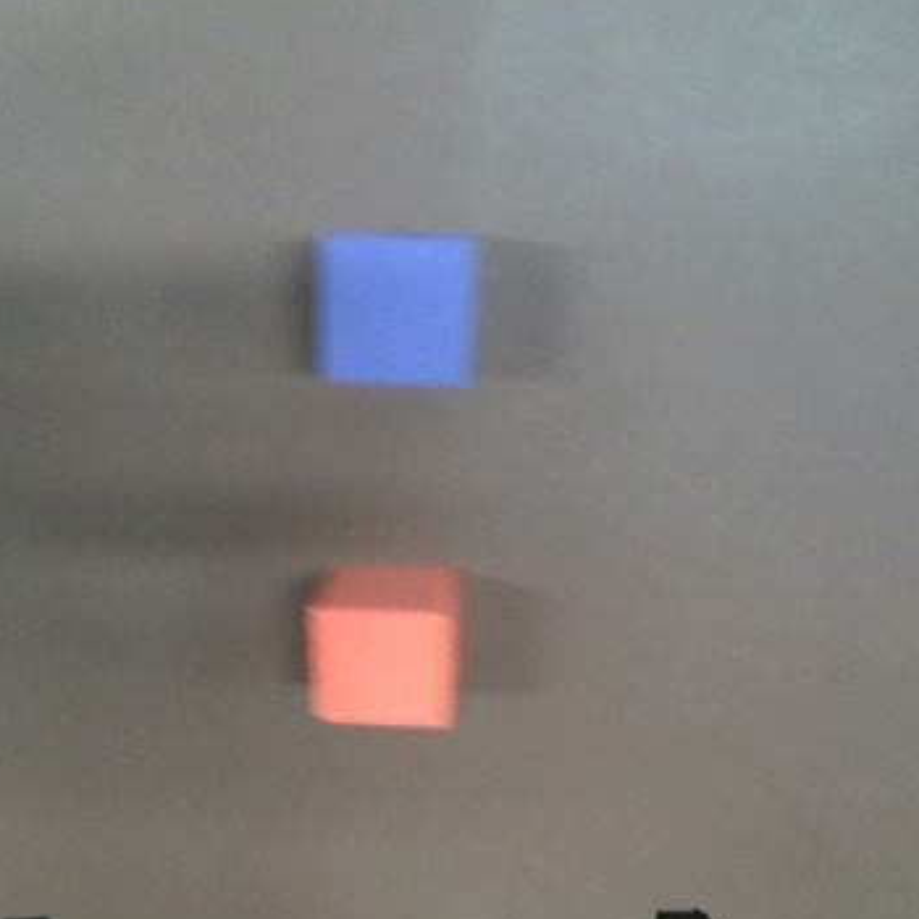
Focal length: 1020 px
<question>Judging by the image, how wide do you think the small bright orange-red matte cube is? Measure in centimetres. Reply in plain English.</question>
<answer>7.3 centimeters wide.</answer>
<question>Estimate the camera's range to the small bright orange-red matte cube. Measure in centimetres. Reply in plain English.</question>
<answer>Around 48.2 centimeters.</answer>
